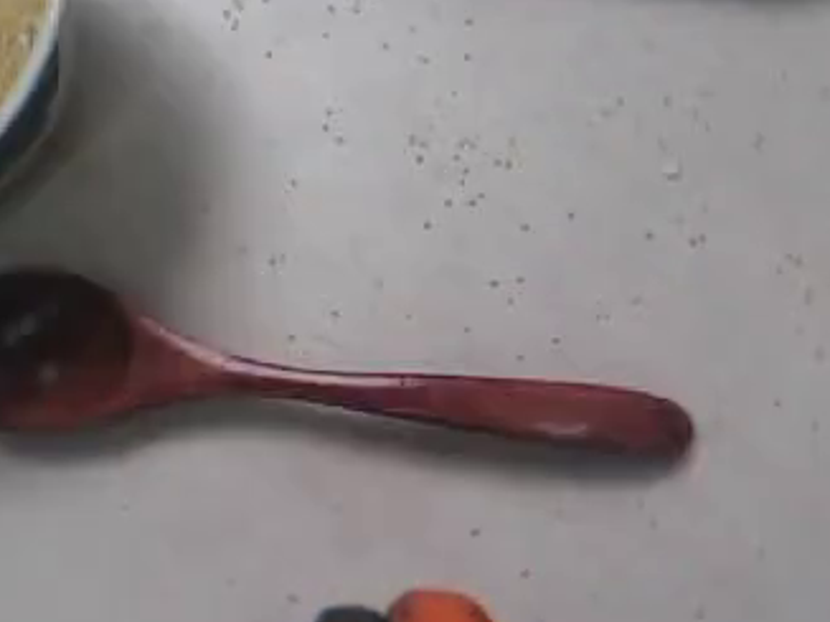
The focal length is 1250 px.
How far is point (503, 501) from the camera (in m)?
0.28
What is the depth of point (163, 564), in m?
0.29
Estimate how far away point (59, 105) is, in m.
0.31
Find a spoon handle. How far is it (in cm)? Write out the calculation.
Pixel: (567, 415)
Edges: (225, 364), (692, 431)
Apparent span = √((692 - 225)² + (431 - 364)²) = 472 px
Real span ≈ 10.7 cm
Depth = focal length × real span / apparent span = 1250 × 10.7 / 472 = 28.3 cm
